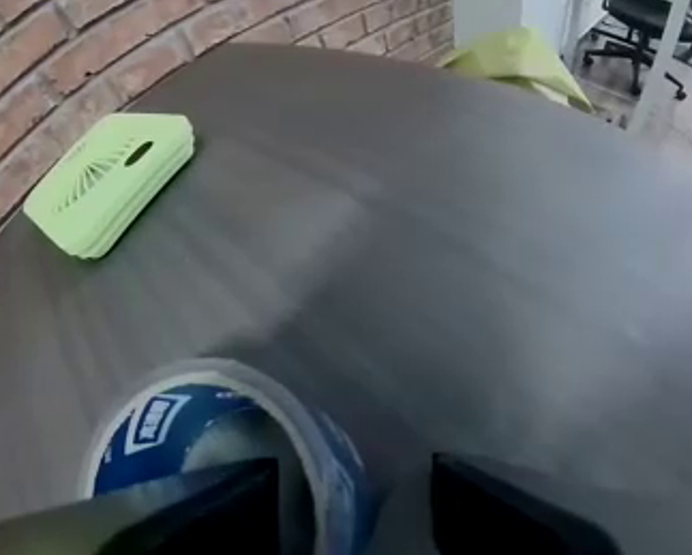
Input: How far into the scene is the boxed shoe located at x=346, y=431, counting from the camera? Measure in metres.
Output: Not in the image.
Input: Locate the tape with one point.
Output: x=170, y=423
